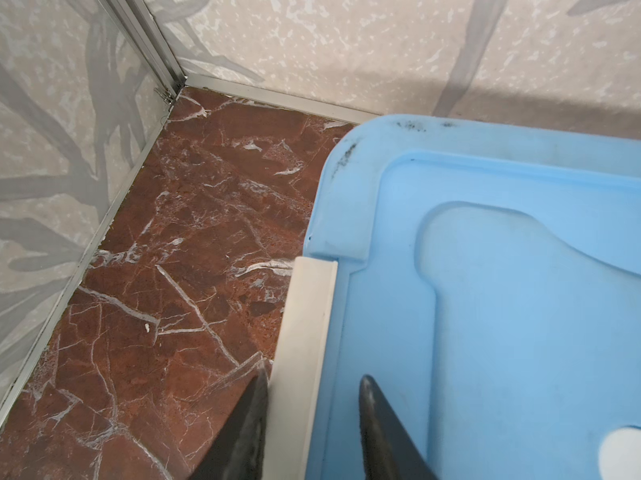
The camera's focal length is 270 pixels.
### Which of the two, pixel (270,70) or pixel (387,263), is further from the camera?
pixel (270,70)

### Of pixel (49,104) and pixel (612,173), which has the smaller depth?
pixel (612,173)

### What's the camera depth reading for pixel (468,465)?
~9.0cm

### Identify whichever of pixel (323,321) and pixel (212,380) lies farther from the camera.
pixel (212,380)

